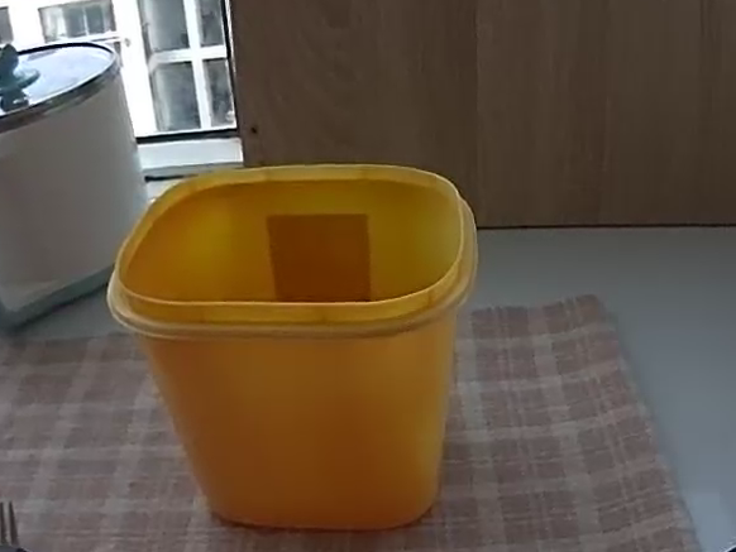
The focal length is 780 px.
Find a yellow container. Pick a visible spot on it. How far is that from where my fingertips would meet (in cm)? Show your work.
Where the fingertips would meet: at (388, 541), depth ≈ 12.9 cm
Yellow container: at (302, 346), depth ≈ 28.0 cm
Forward = object depth − fingertip depth = 28.0 − 12.9 = 15.1 cm
Right of the fingertips ≈ -2.9 cm
Down from the fingertips ≈ -3.0 cm
Distance = √(forward² + right² + down²) = √(15.1² + (-2.9)² + (-3.0)²) = 15.7 cm
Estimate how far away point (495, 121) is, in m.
0.548
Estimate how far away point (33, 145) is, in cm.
45.1
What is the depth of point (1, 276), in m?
0.464
